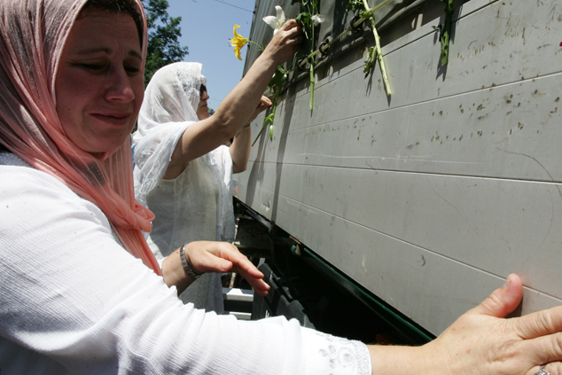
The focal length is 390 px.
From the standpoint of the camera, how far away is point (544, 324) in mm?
721

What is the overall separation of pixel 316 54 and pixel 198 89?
865 millimetres

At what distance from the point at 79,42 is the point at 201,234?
1.63 meters

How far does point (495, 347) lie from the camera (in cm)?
76

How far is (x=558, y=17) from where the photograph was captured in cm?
80

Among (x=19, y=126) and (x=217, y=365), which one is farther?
(x=19, y=126)

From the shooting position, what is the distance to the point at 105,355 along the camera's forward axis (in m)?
0.74

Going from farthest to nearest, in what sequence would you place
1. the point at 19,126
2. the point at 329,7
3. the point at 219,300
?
1. the point at 219,300
2. the point at 329,7
3. the point at 19,126

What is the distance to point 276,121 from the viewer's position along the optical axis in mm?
3245

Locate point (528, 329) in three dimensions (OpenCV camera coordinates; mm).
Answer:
(471, 269, 738)

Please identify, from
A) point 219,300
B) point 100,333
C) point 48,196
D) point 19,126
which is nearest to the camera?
point 100,333

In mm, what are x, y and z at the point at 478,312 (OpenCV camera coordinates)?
(436, 276, 859)

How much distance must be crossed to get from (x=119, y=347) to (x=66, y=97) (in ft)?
2.49

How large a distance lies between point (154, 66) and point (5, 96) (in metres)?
27.1

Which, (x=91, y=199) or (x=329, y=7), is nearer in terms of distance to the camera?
(x=91, y=199)

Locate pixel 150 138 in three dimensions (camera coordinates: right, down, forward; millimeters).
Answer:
(-760, -285, 2250)

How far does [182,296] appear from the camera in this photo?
7.83ft

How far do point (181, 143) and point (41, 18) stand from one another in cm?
110

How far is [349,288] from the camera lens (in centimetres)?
172

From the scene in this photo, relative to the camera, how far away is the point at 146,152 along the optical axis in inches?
89.2

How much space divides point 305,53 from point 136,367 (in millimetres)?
2160

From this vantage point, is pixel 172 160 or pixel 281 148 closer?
pixel 172 160

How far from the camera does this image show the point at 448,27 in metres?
1.12
